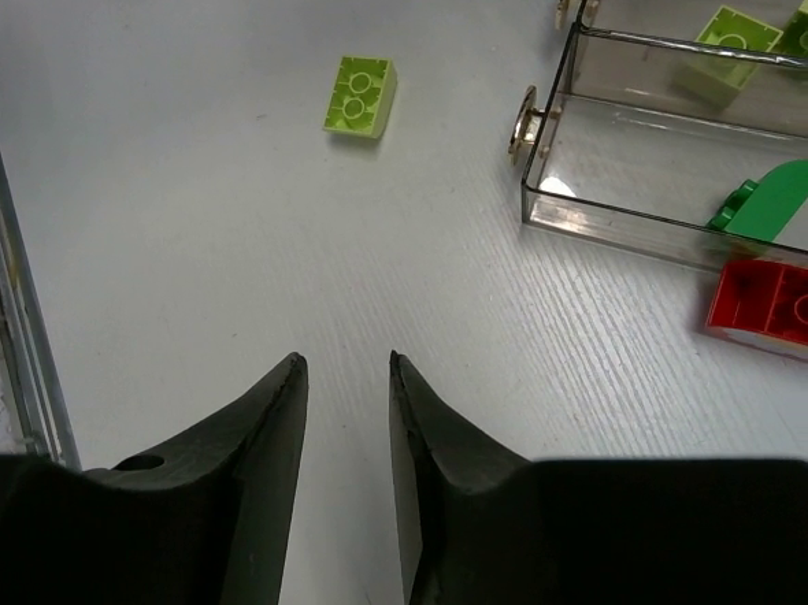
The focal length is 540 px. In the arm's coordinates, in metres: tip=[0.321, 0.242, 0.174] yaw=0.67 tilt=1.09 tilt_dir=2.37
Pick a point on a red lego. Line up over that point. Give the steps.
Red lego: pixel (760, 304)
Where the gripper would land: (426, 387)
Gap right in the image ≈ 0.155 m
Gap up in the image ≈ 0.034 m
Image right, in the arm's axes = (cos(yaw), sin(yaw)) = (cos(0.67), sin(0.67)) = (0.784, 0.621)
Image up, in the arm's axes = (-sin(yaw), cos(yaw)) = (-0.621, 0.784)
Move = gap right · image right + gap up · image up = 0.155 · (0.784, 0.621) + 0.034 · (-0.621, 0.784) = (0.100, 0.123) m
New position = tip + move = (0.321, 0.242) + (0.100, 0.123) = (0.421, 0.365) m
Distance to move = √(0.100² + 0.123²) = 0.159 m
Lined up already (within 0.02 m)? 0.159 ≥ 0.02, so no
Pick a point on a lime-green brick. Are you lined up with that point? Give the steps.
Lime-green brick: pixel (364, 86)
Where the gripper would land: (426, 387)
Gap right in the image ≈ -0.032 m
Gap up in the image ≈ 0.179 m
Image right, in the arm's axes = (cos(yaw), sin(yaw)) = (cos(0.67), sin(0.67)) = (0.784, 0.621)
Image up, in the arm's axes = (-sin(yaw), cos(yaw)) = (-0.621, 0.784)
Move = gap right · image right + gap up · image up = -0.032 · (0.784, 0.621) + 0.179 · (-0.621, 0.784) = (-0.136, 0.120) m
New position = tip + move = (0.321, 0.242) + (-0.136, 0.120) = (0.185, 0.362) m
Distance to move = √((-0.136)² + 0.120²) = 0.181 m
Lined up (within 0.02 m)? 0.181 ≥ 0.02, so no
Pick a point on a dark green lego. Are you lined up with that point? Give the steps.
Dark green lego: pixel (760, 208)
Where the gripper would land: (426, 387)
Gap right in the image ≈ 0.158 m
Gap up in the image ≈ 0.077 m
Image right, in the arm's axes = (cos(yaw), sin(yaw)) = (cos(0.67), sin(0.67)) = (0.784, 0.621)
Image up, in the arm's axes = (-sin(yaw), cos(yaw)) = (-0.621, 0.784)
Move = gap right · image right + gap up · image up = 0.158 · (0.784, 0.621) + 0.077 · (-0.621, 0.784) = (0.076, 0.158) m
New position = tip + move = (0.321, 0.242) + (0.076, 0.158) = (0.397, 0.400) m
Distance to move = √(0.076² + 0.158²) = 0.175 m
Lined up (within 0.02 m)? 0.175 ≥ 0.02, so no
